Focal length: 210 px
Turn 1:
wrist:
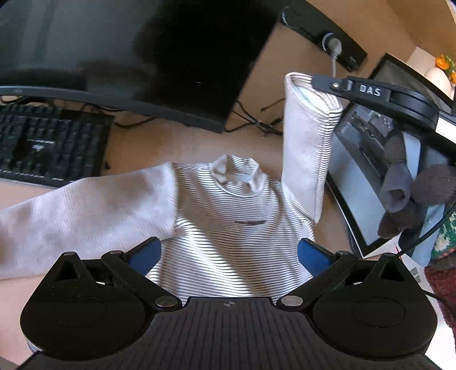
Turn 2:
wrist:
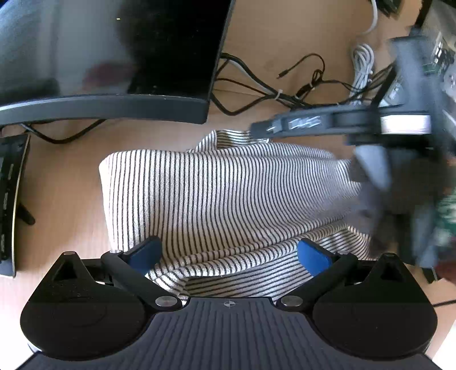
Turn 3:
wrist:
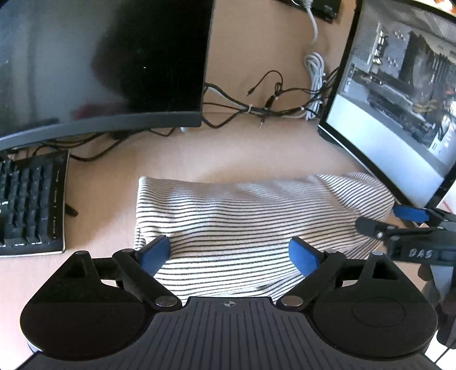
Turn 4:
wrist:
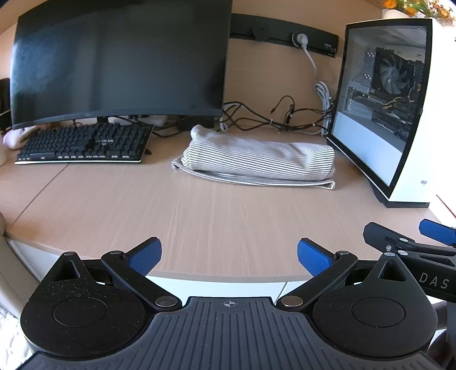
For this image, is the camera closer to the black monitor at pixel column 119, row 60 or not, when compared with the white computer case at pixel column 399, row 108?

No

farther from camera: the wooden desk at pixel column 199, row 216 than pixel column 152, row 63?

No

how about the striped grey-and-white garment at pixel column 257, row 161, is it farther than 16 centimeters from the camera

Yes

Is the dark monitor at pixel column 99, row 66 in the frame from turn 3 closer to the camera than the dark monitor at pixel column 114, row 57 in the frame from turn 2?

No

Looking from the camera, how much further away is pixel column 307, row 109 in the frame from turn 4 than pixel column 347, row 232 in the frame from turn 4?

34.5 centimeters

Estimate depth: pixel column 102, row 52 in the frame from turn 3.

14.9 centimeters

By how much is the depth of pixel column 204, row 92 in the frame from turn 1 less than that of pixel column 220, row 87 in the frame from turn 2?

6.8 centimeters

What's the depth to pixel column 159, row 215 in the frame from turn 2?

14.2 centimeters

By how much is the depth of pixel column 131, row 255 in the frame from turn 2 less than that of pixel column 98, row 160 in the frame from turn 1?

16.3 centimeters

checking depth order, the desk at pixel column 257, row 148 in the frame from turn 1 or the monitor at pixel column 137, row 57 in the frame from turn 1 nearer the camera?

The monitor

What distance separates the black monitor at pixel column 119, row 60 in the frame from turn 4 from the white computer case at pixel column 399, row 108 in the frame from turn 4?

63.8 centimeters

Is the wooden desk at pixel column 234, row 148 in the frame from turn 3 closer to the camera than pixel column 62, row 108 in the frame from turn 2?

No

